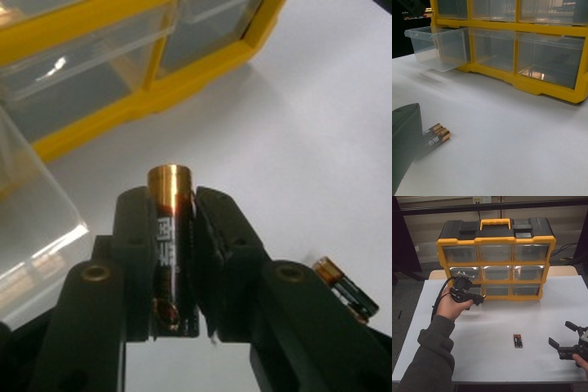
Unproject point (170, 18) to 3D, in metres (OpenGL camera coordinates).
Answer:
(-0.016, 0.105, -0.209)

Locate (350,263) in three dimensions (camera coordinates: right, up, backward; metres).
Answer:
(0.118, -0.053, -0.300)

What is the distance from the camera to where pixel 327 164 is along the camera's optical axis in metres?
0.338

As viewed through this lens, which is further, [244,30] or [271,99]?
[271,99]

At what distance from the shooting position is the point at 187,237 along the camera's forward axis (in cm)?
9.7

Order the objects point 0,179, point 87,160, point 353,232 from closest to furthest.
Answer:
point 0,179, point 87,160, point 353,232

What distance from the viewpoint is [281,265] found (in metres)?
0.075

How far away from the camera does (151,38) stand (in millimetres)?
203

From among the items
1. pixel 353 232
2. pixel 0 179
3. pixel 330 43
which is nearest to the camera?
pixel 0 179

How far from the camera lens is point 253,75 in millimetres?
358

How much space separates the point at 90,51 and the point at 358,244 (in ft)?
0.834

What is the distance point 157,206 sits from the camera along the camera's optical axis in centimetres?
9.9

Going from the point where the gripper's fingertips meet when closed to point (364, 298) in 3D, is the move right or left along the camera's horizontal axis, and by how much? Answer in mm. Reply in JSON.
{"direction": "right", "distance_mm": 127}

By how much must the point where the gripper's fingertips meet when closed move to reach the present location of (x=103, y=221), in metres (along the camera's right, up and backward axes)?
(-0.057, -0.011, -0.130)

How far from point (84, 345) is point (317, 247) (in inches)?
10.62

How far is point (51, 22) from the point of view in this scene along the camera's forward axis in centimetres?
15.3

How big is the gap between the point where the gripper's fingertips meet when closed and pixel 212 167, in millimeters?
187

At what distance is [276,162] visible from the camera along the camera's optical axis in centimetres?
32.0

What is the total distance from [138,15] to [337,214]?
0.225m

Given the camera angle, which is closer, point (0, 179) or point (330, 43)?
point (0, 179)

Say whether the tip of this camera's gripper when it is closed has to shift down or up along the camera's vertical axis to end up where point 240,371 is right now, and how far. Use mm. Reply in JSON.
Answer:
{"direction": "down", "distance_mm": 106}

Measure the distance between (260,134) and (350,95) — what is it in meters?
0.126

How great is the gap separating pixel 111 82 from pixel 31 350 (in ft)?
0.691

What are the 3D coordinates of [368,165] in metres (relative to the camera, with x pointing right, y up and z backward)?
(0.154, 0.028, -0.353)

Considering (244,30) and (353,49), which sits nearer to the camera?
(244,30)

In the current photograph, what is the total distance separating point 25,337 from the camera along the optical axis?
0.188ft

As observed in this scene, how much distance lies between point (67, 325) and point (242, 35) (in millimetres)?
328
